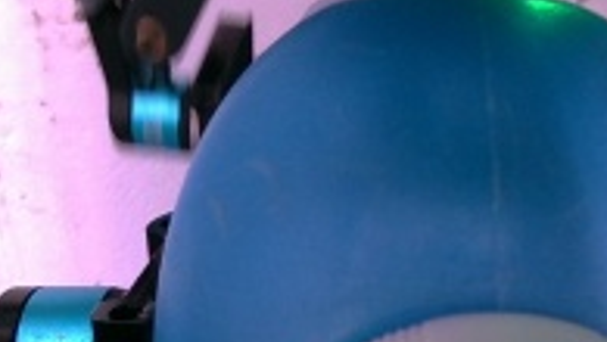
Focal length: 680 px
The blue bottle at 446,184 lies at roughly 81 millimeters from the camera.
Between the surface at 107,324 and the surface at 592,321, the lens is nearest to the surface at 592,321.
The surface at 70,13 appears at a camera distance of 308 millimeters.
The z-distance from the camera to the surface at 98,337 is 96 millimeters.
